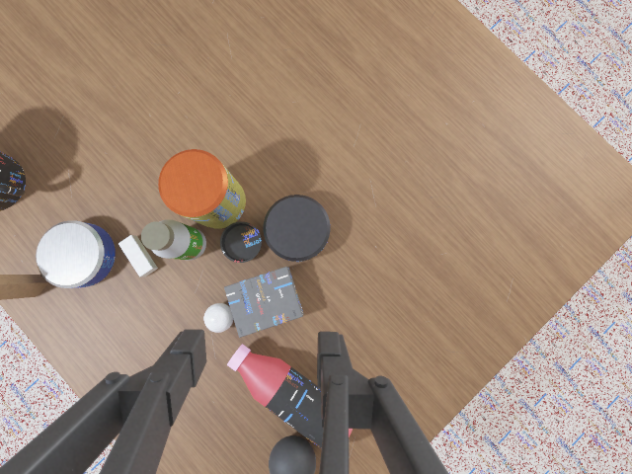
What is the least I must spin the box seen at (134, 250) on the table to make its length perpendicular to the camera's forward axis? Roughly 55°
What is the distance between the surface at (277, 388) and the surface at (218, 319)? Roughly 4 in
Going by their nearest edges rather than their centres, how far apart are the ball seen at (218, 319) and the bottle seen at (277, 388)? Roughly 1 in
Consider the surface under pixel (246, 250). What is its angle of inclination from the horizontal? Roughly 0°
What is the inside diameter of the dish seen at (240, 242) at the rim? Roughly 2 in
